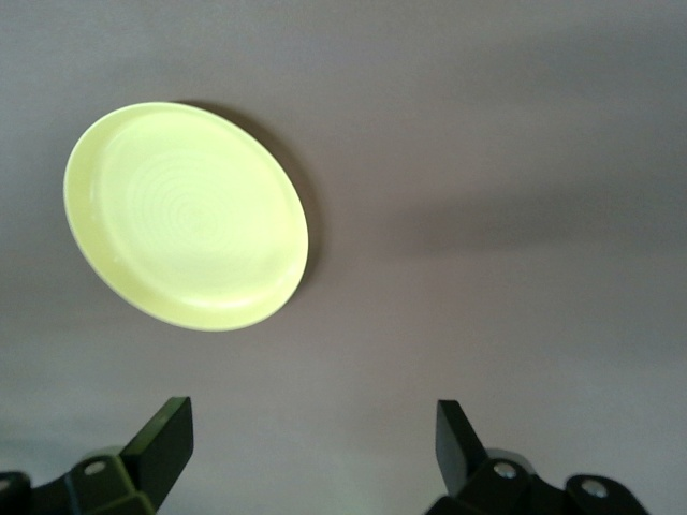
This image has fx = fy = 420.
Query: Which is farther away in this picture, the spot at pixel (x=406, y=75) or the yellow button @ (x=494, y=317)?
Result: can't see any yellow button
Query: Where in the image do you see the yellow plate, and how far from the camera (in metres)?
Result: (x=185, y=216), 0.323 m
